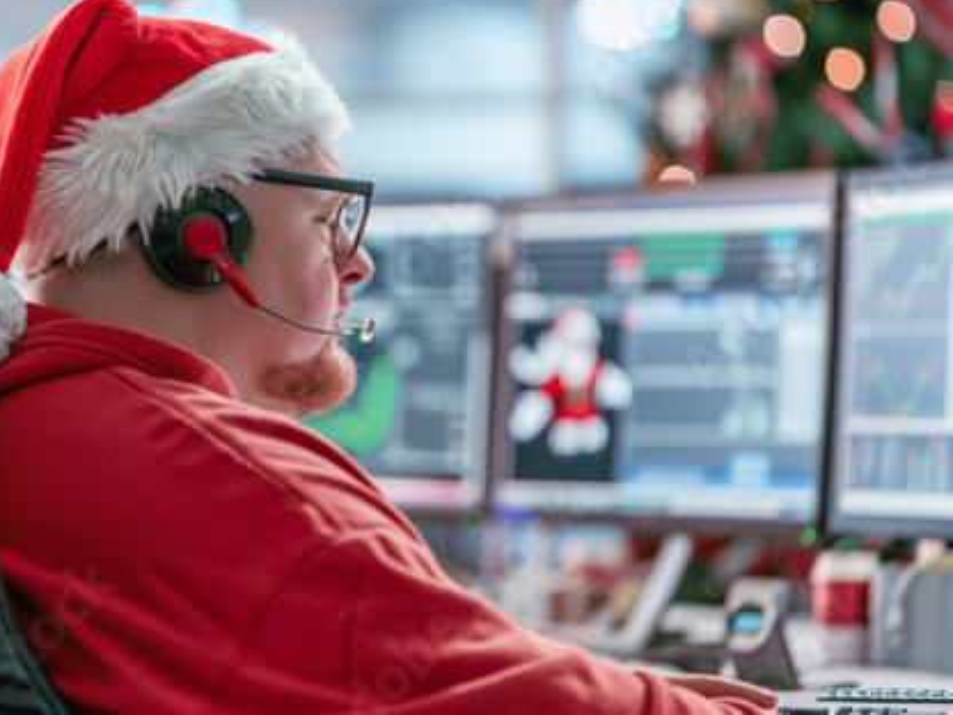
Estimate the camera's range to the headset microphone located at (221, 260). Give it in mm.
1462 millimeters
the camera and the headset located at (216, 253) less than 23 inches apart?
No
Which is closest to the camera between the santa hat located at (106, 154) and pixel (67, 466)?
Pixel (67, 466)
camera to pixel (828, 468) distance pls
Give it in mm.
2073 millimeters
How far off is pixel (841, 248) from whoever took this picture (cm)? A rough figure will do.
208 centimeters
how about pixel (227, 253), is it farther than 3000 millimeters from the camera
No
